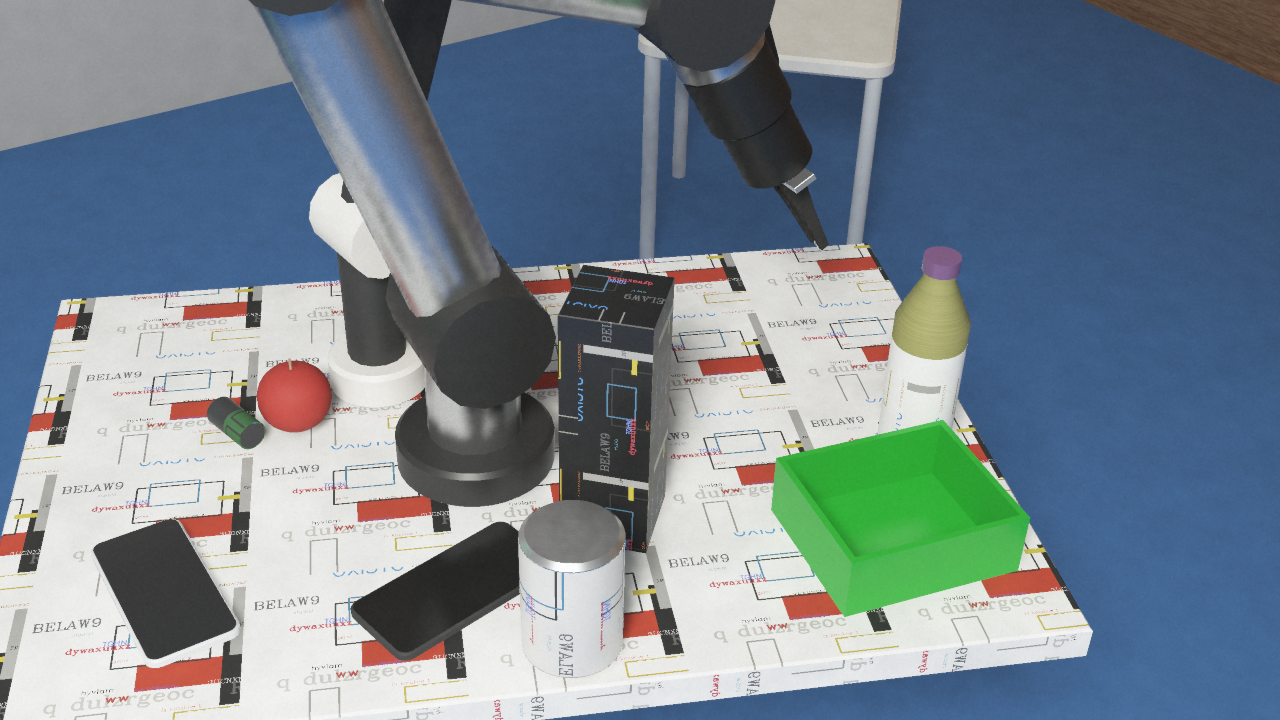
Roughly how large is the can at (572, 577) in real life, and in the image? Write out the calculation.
True size ≈ 12.6 cm
Edges: (572, 500), (572, 677)
Size in pixels = 677 - 500 = 177 px
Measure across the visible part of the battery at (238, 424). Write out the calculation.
True size ≈ 5.6 cm
Edges: (211, 403), (260, 442)
Size in pixels = √((260 - 211)² + (442 - 403)²) = 63 px
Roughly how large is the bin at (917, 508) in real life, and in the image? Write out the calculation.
True size ≈ 16.9 cm
Edges: (793, 542), (1002, 486)
Size in pixels = √((1002 - 793)² + (542 - 486)²) = 216 px
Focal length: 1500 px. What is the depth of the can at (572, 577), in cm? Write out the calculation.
Depth = focal length × true size / size in pixels = 1500 × 12.6 / 177 = 106.8 cm
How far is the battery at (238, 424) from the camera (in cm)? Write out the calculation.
Depth = focal length × true size / size in pixels = 1500 × 5.6 / 63 = 133.3 cm
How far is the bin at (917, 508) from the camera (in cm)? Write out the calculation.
Depth = focal length × true size / size in pixels = 1500 × 16.9 / 216 = 117.4 cm
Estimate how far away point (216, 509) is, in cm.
121.1
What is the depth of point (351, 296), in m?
1.280
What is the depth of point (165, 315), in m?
1.438
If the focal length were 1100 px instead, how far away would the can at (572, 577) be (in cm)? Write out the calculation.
Depth = focal length × true size / size in pixels = 1100 × 12.6 / 177 = 78.3 cm
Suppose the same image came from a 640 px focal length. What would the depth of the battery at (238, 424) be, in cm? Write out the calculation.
Depth = focal length × true size / size in pixels = 640 × 5.6 / 63 = 56.9 cm
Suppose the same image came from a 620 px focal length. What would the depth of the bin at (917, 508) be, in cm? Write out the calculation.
Depth = focal length × true size / size in pixels = 620 × 16.9 / 216 = 48.5 cm
